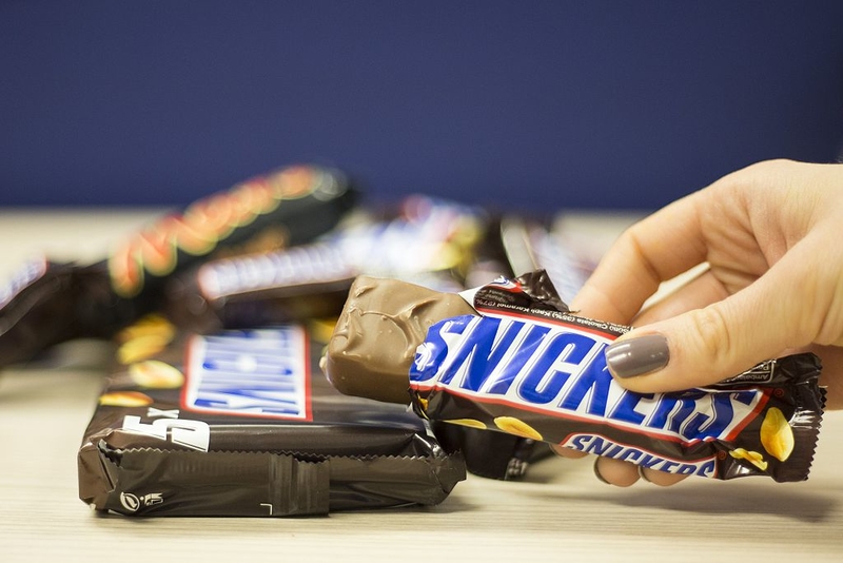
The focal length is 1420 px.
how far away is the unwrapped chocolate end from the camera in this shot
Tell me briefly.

13 in, roughly.

